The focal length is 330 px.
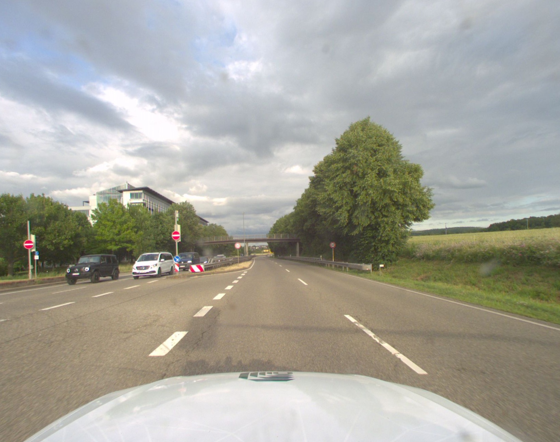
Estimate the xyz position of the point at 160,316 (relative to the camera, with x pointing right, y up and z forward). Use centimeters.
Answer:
(-296, -233, 776)

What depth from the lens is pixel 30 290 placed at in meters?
17.8

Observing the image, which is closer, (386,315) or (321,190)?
(386,315)

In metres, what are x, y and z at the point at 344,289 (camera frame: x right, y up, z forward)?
(2.60, -2.78, 13.42)

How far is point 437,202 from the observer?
2768 cm

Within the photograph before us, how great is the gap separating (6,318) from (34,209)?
3377 cm

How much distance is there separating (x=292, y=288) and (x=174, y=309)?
20.0 feet

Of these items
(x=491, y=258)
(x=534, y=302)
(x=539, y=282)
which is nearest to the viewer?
(x=534, y=302)

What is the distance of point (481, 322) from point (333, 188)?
70.1ft

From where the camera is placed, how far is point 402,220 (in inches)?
1013

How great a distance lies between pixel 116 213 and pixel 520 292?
57375mm

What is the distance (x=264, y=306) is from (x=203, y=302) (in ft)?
6.90

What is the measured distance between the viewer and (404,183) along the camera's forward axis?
26.8 m

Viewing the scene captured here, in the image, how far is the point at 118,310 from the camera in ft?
28.5

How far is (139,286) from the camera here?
52.0ft

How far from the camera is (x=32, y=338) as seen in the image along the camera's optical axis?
578 cm

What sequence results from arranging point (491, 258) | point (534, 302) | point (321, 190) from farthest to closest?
point (321, 190), point (491, 258), point (534, 302)

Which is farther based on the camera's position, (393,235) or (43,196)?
(43,196)

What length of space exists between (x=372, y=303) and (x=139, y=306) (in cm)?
691

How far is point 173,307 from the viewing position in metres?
9.09

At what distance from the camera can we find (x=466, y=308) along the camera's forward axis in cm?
872

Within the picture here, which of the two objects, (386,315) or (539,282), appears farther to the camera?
(539,282)

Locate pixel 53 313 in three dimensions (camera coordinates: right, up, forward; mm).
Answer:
(-6327, -2545, 8631)
